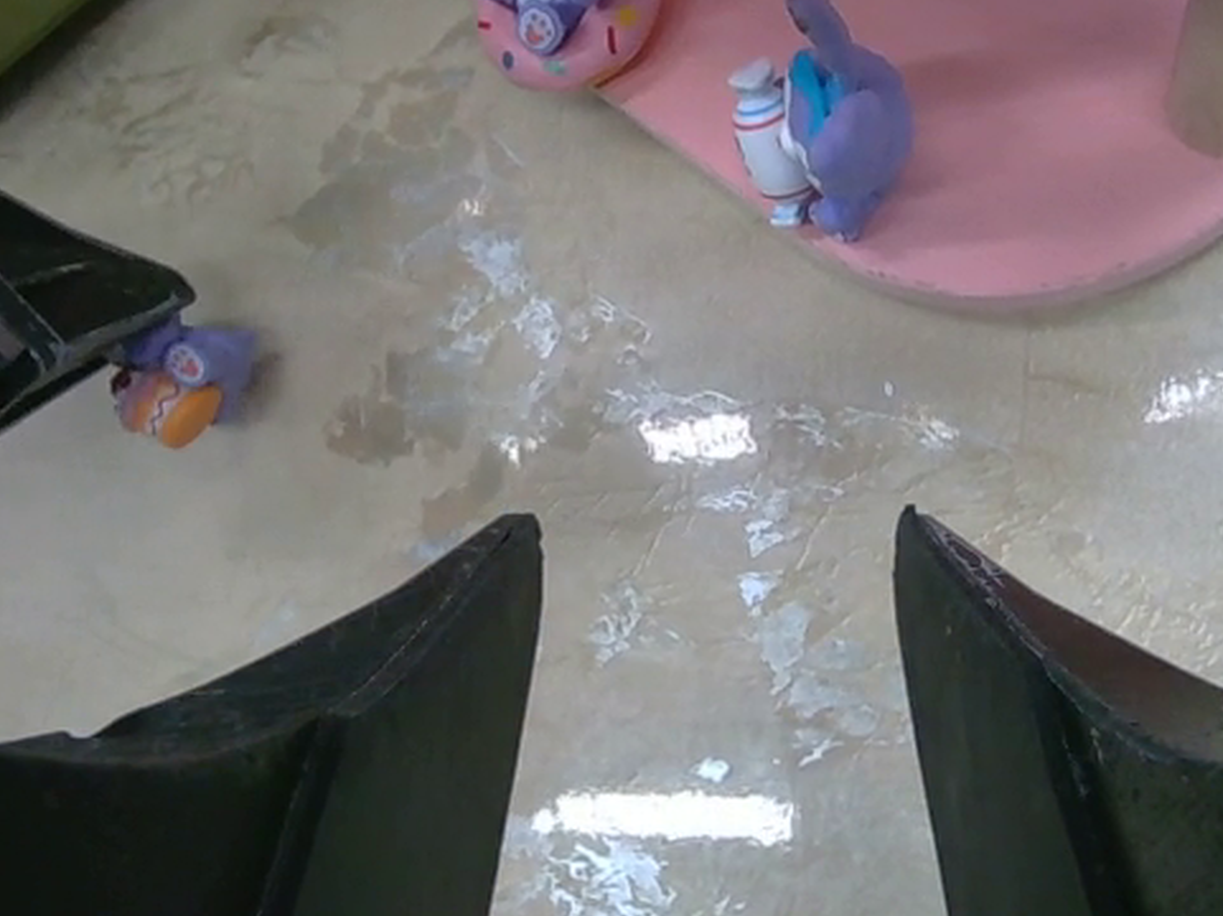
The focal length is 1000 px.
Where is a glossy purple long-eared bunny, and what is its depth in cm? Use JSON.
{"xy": [858, 153], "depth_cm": 20.1}
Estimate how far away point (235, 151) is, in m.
0.389
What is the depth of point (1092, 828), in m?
0.070
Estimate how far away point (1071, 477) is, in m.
0.271
